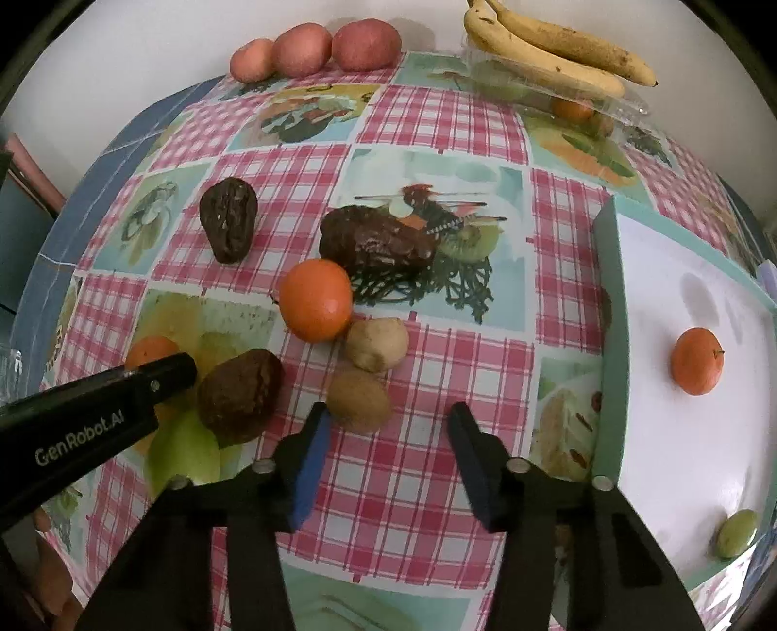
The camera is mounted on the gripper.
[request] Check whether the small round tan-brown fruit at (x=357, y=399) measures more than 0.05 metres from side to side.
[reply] no
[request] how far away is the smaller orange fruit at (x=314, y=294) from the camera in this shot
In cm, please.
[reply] 11.2 centimetres
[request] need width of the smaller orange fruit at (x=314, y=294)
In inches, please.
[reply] 1.2 inches
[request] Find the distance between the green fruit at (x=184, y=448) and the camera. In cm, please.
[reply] 9.9 centimetres
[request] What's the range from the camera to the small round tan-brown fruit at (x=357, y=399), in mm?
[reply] 107 millimetres
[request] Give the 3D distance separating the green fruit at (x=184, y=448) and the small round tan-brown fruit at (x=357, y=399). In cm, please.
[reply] 8.0 centimetres
